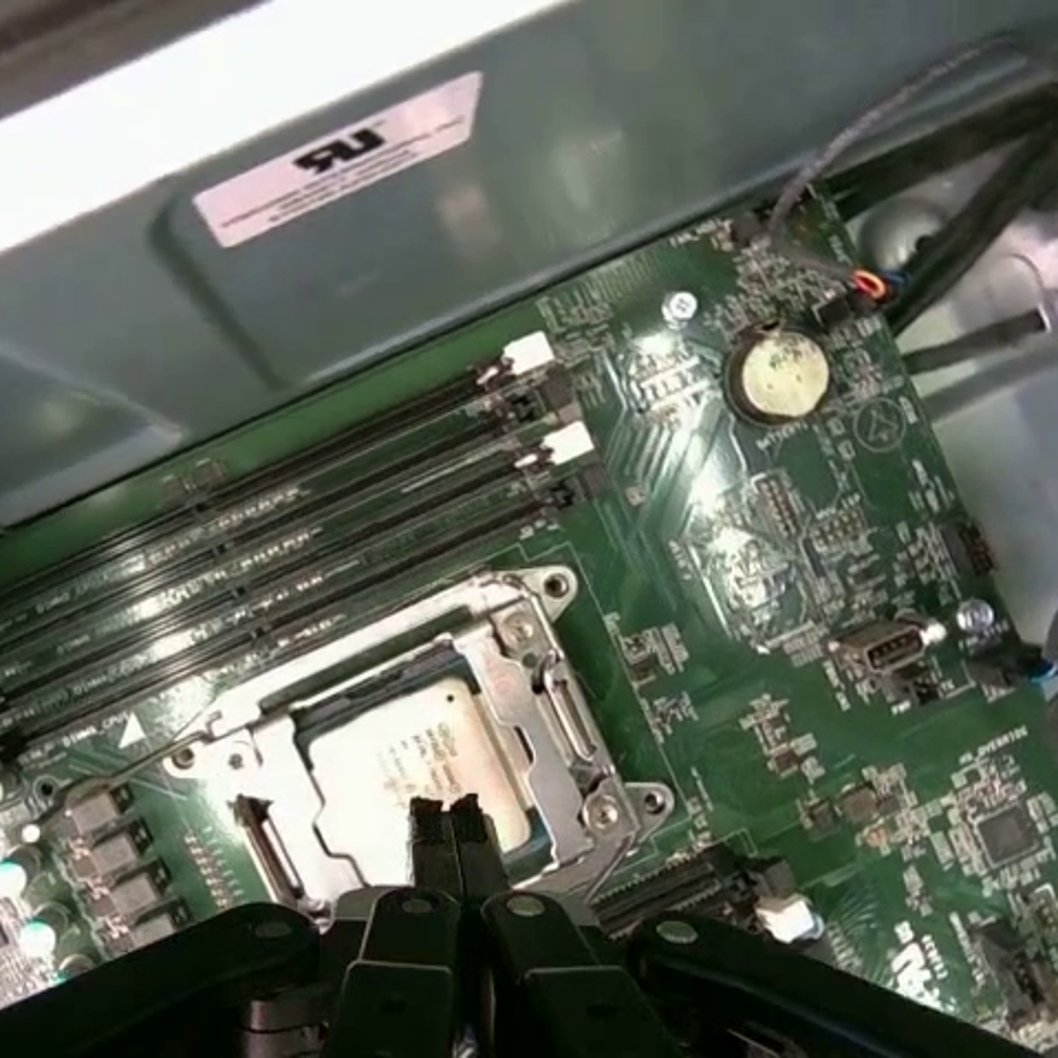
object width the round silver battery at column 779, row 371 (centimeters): 2.4
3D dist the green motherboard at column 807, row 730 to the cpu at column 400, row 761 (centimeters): 9.8
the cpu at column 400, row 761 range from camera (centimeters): 19.6
